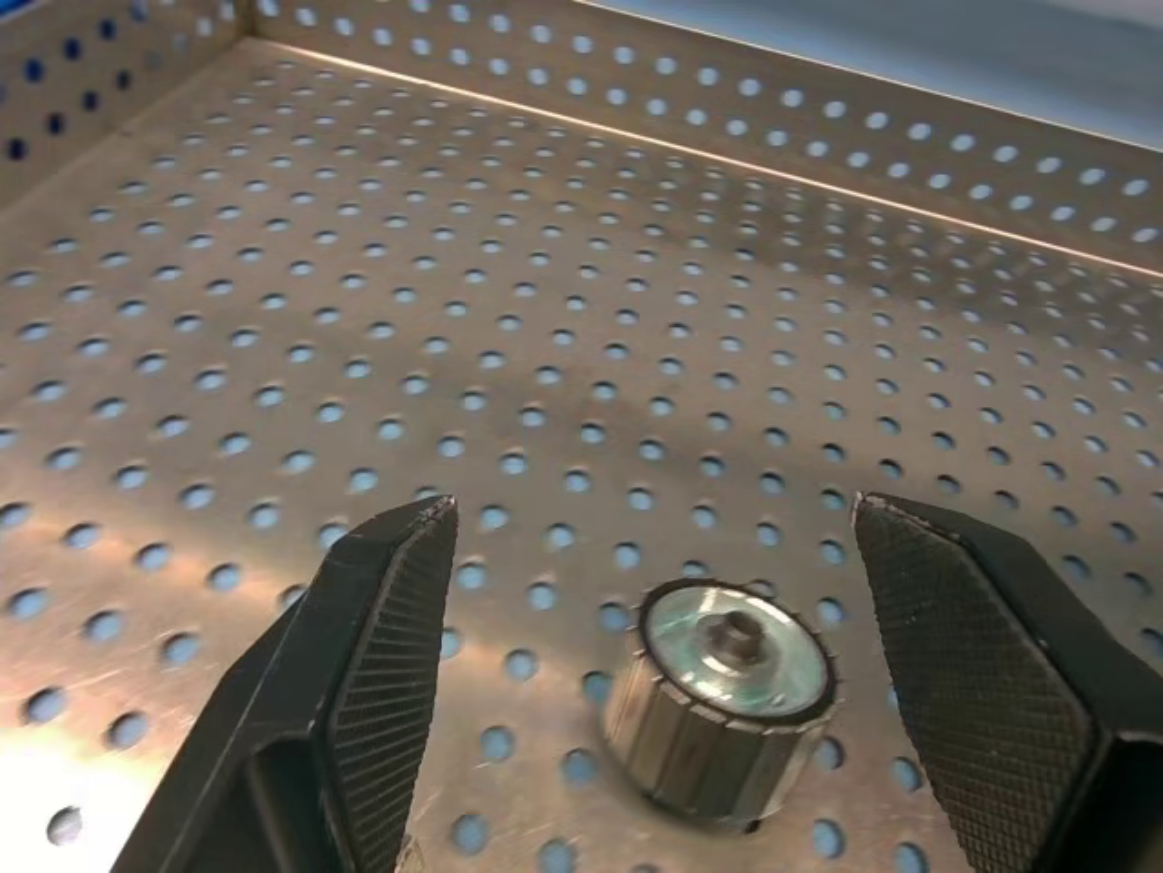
Measured side to side, is the metal roller larger than 5 centimeters?
A. Yes B. No
B
